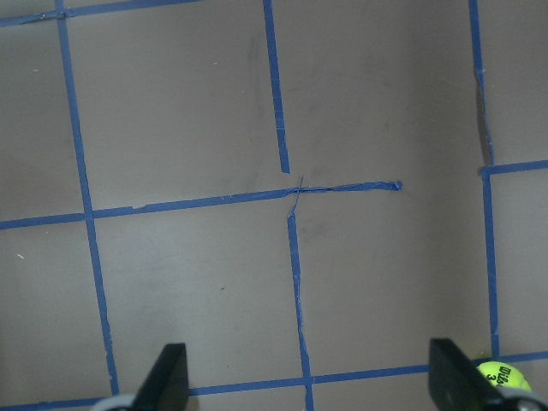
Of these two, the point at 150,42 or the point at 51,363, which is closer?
the point at 150,42

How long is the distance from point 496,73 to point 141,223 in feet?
1.50

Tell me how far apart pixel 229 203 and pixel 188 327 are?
16.4 cm

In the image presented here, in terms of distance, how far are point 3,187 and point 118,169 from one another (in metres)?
0.14

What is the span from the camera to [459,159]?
1.549 ft

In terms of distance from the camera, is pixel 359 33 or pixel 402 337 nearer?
pixel 359 33

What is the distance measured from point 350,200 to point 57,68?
1.250ft

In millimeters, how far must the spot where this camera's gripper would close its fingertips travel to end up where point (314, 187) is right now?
329

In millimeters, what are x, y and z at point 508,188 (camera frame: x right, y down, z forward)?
(279, -22, 475)

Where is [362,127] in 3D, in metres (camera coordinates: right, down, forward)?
(0.104, -0.094, 0.470)

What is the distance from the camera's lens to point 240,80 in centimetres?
46.7

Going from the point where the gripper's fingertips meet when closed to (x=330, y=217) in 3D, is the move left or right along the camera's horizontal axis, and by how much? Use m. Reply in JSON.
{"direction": "right", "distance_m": 0.054}

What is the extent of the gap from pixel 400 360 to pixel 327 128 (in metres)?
0.30

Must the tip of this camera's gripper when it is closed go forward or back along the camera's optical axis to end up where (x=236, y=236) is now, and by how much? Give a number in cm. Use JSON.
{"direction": "forward", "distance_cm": 32.4}

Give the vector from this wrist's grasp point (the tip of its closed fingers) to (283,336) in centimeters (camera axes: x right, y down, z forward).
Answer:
(-0.1, 10.4, 33.5)

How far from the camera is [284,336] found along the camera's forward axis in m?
0.50

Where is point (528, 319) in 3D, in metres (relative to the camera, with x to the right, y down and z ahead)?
(0.315, 0.140, 0.490)

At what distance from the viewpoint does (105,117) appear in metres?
0.47

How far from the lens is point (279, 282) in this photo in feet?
1.61

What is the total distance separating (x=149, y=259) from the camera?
488 mm

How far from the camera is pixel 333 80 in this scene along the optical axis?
0.47 meters

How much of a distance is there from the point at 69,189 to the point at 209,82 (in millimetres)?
213

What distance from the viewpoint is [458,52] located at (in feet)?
1.51

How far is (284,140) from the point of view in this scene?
47.3 centimetres
